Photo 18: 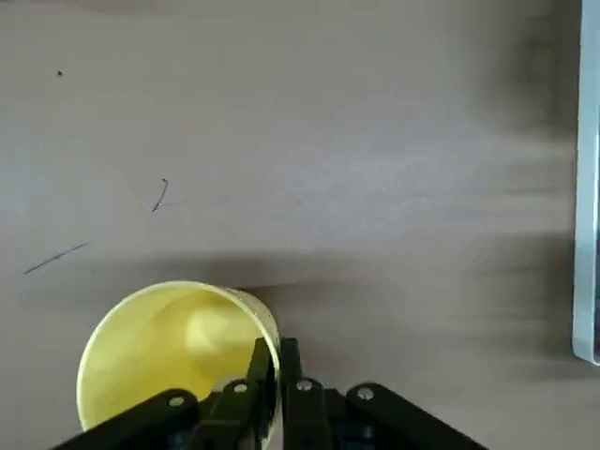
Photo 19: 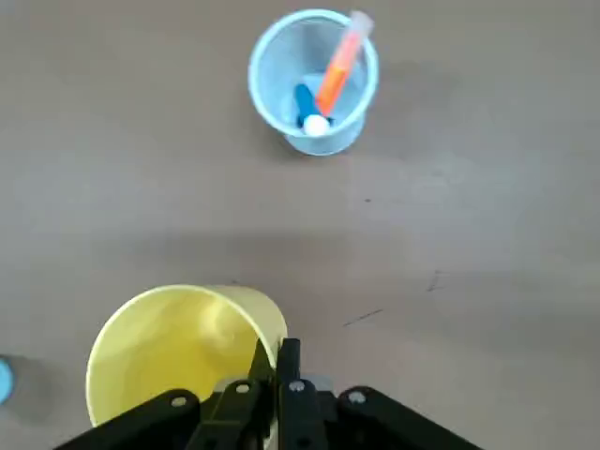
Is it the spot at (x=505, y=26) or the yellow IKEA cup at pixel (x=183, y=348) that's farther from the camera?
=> the spot at (x=505, y=26)
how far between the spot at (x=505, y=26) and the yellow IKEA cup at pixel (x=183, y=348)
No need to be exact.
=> 365 mm
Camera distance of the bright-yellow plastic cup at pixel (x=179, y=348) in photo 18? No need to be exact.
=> 200 mm
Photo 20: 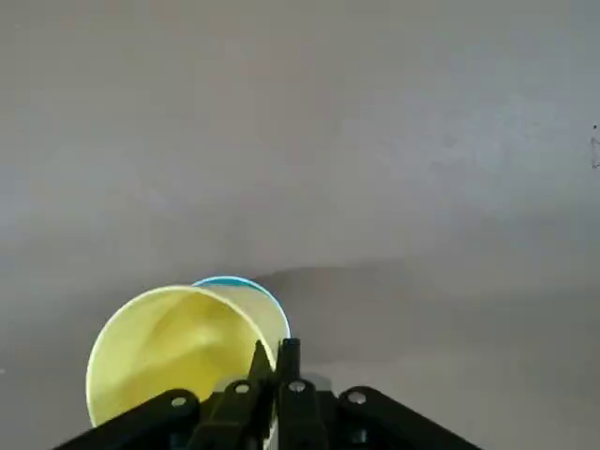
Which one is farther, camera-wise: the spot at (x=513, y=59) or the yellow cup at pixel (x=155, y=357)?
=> the spot at (x=513, y=59)
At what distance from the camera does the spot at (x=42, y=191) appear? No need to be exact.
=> 300 mm
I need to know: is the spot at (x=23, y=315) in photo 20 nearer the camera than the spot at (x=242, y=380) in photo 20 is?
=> no
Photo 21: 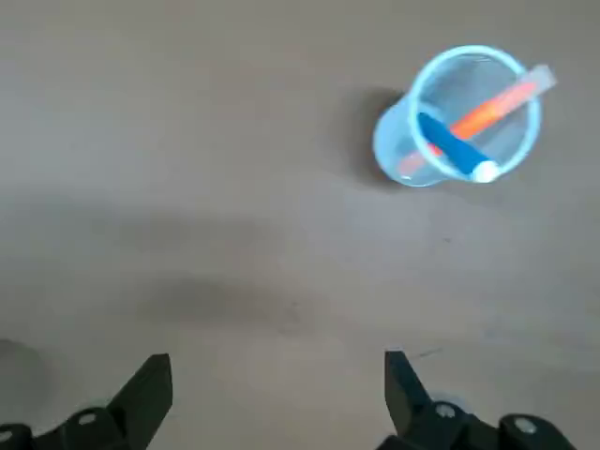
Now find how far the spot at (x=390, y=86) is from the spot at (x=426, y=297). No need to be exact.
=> 199 mm
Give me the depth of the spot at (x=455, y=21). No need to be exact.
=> 334 mm
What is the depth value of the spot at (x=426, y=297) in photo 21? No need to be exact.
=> 342 mm
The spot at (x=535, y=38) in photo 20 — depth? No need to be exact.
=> 267 mm
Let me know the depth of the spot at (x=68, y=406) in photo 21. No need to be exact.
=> 327 mm
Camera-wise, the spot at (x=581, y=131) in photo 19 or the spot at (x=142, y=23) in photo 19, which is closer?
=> the spot at (x=581, y=131) in photo 19
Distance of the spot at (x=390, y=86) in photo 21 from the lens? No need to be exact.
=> 332 mm
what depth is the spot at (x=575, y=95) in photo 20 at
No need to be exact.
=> 266 mm
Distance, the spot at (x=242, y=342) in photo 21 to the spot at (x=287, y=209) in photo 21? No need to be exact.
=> 129 mm
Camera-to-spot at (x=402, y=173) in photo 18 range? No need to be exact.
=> 210 mm
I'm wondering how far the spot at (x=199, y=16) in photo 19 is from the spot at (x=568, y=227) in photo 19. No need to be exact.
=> 400 mm
